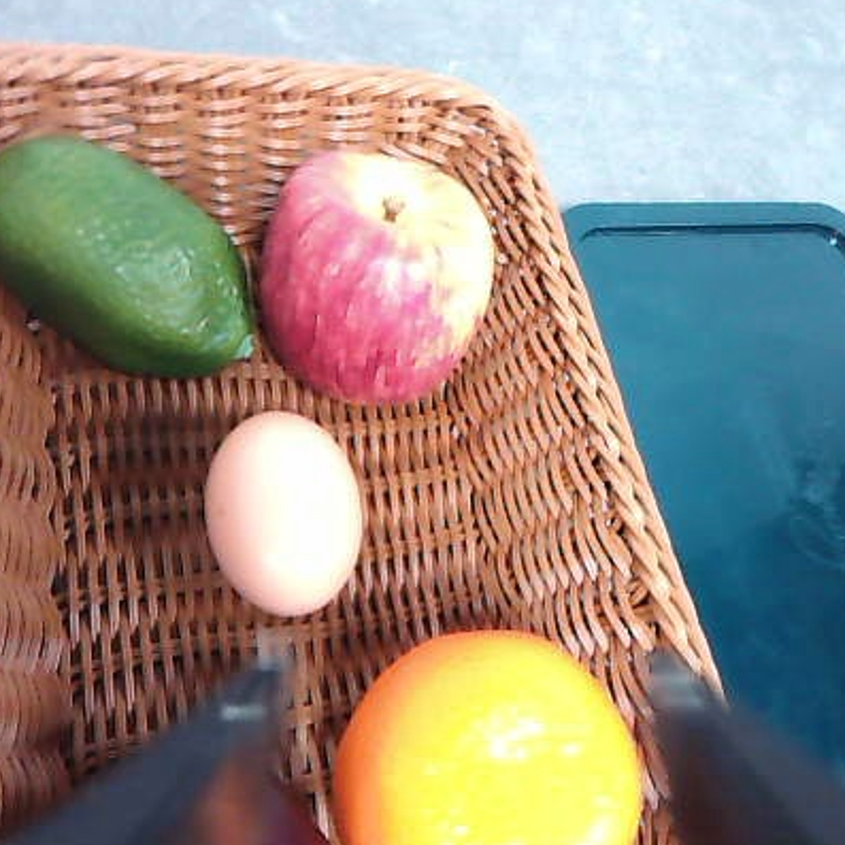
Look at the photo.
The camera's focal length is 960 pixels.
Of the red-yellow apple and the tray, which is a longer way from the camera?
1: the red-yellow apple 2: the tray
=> 2
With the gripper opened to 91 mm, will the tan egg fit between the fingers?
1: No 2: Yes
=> 2
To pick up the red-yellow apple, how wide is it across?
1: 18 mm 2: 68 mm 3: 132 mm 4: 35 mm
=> 2
